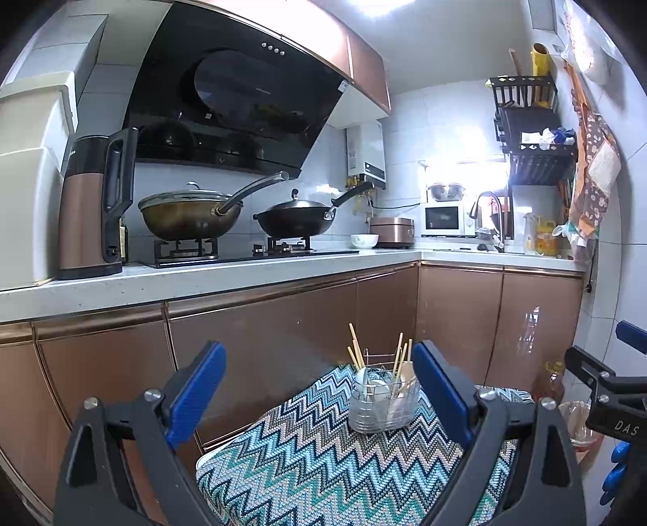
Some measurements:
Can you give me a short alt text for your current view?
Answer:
A wide-angle kitchen view with two pans on the stove and a zigzag-patterned cloth between dark gripper arms with blue pads.
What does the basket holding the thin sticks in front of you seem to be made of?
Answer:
Metal wire
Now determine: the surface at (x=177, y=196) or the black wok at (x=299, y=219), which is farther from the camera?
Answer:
the black wok at (x=299, y=219)
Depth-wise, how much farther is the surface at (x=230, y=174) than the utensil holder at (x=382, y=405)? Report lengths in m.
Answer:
0.593 meters
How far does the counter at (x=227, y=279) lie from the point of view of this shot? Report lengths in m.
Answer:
0.439 meters
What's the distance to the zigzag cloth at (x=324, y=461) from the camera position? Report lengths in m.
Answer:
0.353 meters
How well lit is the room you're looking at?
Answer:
Brightly lit
